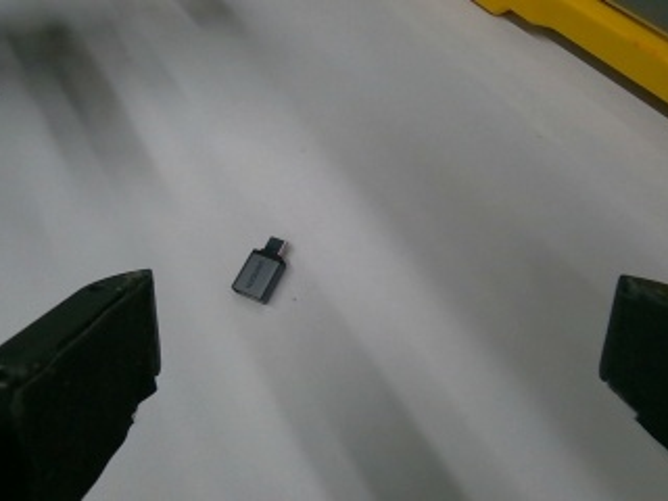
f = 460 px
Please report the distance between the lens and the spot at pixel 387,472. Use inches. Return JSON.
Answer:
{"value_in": 5.7}
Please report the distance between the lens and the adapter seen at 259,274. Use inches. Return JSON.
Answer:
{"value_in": 6.9}
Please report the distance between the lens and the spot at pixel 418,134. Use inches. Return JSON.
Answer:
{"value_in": 8.1}
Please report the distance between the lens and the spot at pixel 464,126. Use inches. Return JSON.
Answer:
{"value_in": 8.1}
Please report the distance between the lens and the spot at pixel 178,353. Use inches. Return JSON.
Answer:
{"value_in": 6.8}
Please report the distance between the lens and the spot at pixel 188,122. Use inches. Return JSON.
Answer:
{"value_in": 9.0}
